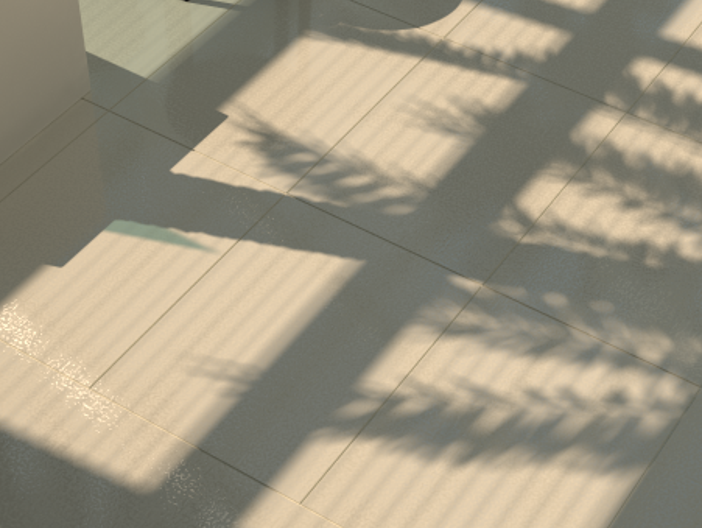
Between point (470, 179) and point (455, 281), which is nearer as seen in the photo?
point (455, 281)

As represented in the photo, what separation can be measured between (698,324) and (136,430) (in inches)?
75.9

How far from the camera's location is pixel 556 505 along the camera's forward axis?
4103 millimetres

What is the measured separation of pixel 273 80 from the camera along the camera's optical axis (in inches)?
218

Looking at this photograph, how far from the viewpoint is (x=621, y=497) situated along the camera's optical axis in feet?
13.6

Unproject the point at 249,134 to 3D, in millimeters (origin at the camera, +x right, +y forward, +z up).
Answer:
(-384, 5305, 474)

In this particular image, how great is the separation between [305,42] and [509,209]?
1.22 m

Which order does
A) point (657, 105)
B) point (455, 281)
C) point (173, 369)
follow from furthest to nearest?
point (657, 105)
point (455, 281)
point (173, 369)

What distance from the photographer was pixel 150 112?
17.6ft

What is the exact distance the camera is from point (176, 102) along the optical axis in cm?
543

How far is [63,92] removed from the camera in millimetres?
5298

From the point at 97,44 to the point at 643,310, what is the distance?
2451mm

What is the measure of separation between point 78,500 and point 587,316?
1829 millimetres

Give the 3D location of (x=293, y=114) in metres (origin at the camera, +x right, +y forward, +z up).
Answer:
(-0.22, 5.40, 0.56)

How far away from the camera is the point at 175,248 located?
4848 millimetres

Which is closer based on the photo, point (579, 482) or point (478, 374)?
point (579, 482)

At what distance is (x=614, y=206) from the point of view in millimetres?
5091

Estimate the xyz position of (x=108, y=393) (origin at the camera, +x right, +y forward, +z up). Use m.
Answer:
(-0.78, 4.36, -0.41)

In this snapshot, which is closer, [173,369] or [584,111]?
[173,369]

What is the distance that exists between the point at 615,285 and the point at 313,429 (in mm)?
1236

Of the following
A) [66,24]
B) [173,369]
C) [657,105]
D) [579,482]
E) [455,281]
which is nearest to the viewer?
[579,482]

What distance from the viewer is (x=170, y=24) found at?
5.78 m

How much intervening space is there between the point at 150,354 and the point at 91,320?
10.2 inches
